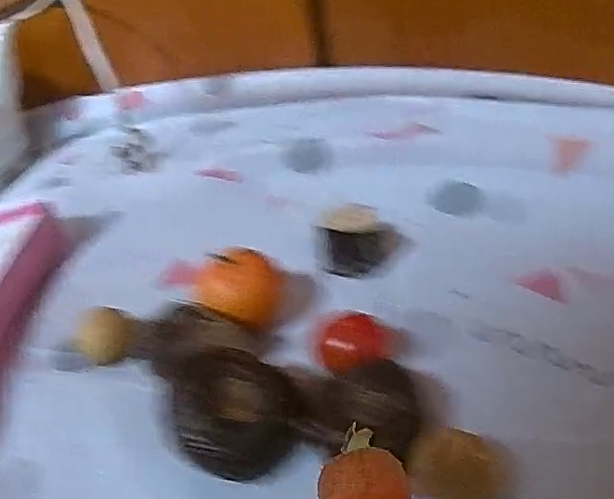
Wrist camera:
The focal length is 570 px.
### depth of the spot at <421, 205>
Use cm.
32.7 cm

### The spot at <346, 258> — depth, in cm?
27.6 cm

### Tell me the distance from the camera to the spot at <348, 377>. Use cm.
19.3 cm

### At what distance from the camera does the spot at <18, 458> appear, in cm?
20.6 cm

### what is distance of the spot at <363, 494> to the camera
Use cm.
11.2 cm

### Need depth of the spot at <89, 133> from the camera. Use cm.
53.9 cm

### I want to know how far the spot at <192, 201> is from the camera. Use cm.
35.6 cm

